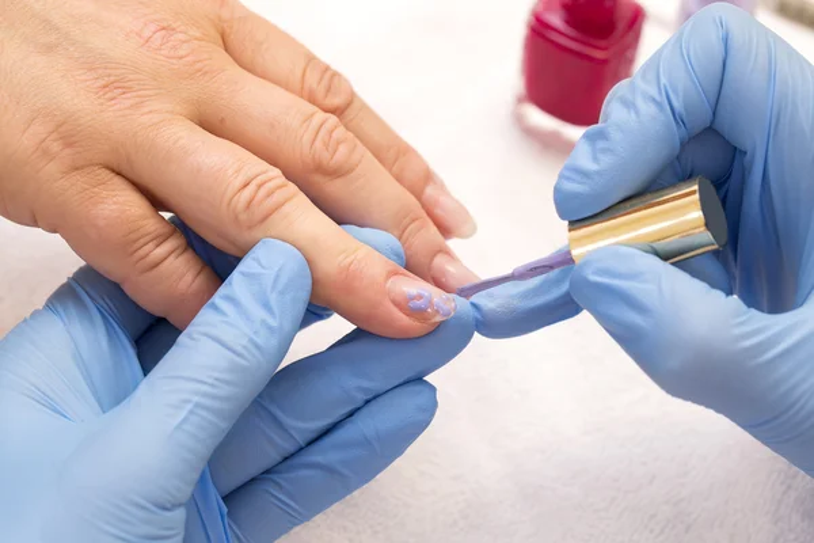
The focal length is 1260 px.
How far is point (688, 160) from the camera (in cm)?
31.7
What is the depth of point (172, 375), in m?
0.28
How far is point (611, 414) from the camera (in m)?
0.34
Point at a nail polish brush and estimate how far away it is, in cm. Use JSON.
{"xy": [636, 228], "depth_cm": 28.1}
